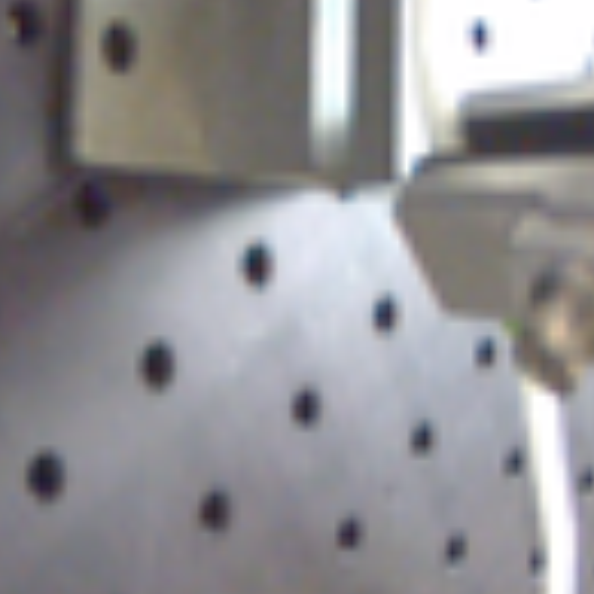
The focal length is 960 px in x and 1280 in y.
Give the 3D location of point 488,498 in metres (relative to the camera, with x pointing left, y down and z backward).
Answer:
(-0.045, 0.036, -0.223)

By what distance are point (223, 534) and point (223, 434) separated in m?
0.014

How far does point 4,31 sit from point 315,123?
0.161 ft

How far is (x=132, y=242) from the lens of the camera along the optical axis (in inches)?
6.23

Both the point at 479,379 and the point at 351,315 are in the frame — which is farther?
the point at 479,379

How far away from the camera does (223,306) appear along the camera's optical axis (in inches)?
6.74

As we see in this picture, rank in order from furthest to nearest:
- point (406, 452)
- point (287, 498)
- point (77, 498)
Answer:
point (406, 452), point (287, 498), point (77, 498)

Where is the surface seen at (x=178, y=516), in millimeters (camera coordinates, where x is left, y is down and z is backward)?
(21, 29, -167)

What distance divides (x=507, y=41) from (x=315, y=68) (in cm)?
9.0

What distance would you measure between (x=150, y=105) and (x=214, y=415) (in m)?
0.044

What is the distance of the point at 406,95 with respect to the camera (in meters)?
0.158

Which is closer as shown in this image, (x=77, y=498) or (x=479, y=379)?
(x=77, y=498)

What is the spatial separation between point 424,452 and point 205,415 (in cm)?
6.1

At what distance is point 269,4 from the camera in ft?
0.499

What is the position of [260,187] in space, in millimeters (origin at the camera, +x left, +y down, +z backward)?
(7, -15, -175)

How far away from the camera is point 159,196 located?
161 mm

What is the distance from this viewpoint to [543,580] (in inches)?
9.19

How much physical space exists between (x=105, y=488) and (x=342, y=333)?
5.5cm

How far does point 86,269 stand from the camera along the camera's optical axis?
0.503ft

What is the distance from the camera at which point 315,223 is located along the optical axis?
0.603ft

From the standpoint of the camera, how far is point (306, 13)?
0.145m

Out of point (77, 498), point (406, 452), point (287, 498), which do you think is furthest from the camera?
point (406, 452)

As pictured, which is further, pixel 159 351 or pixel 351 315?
pixel 351 315
